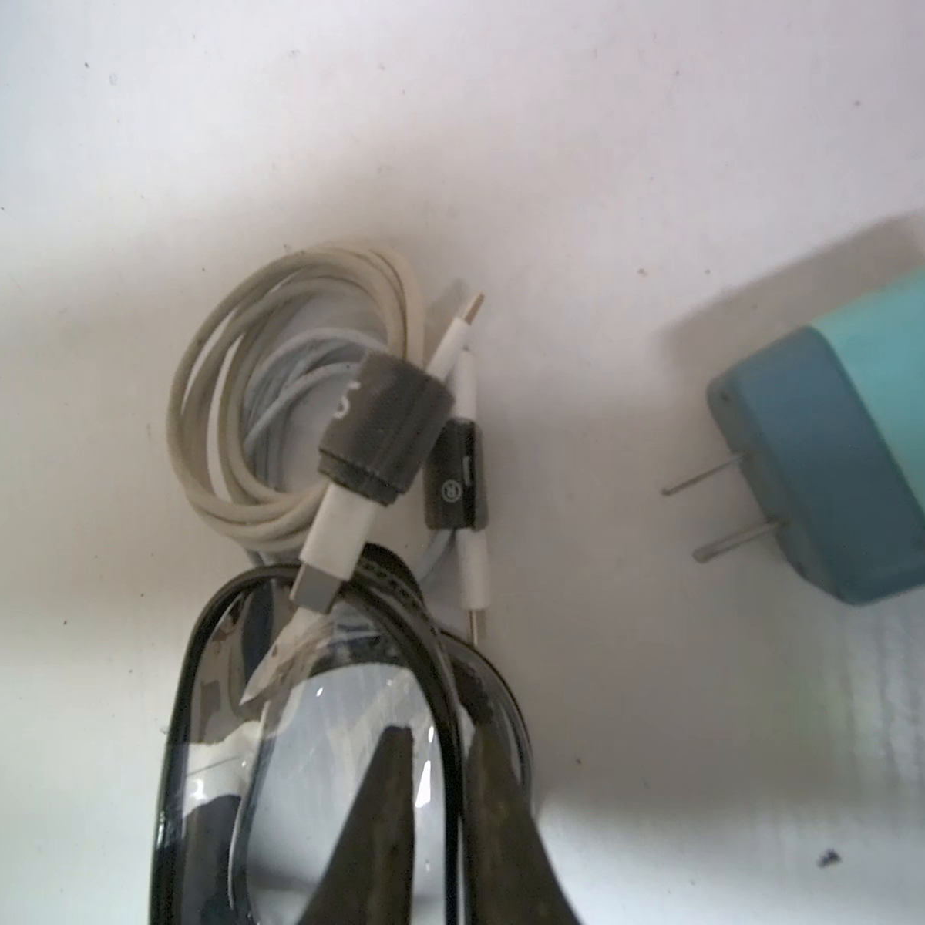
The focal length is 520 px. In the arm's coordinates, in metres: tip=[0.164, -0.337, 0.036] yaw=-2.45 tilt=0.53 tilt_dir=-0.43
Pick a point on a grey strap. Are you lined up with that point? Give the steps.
Grey strap: pixel (387, 426)
Going straight down, the gripper lands at: (440, 753)
Error right in the picture ≈ -0.008 m
Error up in the picture ≈ 0.056 m
Picture right, in the arm's axes = (cos(yaw), sin(yaw)) = (cos(-2.45), sin(-2.45)) = (-0.770, -0.638)
Picture up, in the arm's axes = (-sin(yaw), cos(yaw)) = (0.638, -0.770)
Move = error right × picture right + error up × picture up = -0.008 × (-0.770, -0.638) + 0.056 × (0.638, -0.770) = (0.042, -0.038) m
Target = tip + move = (0.164, -0.337) + (0.042, -0.038) = (0.206, -0.375) m
Length of the move = √(0.042² + (-0.038)²) = 0.057 m
Lined up (within 0.02 m)? 0.057 ≥ 0.02, so no
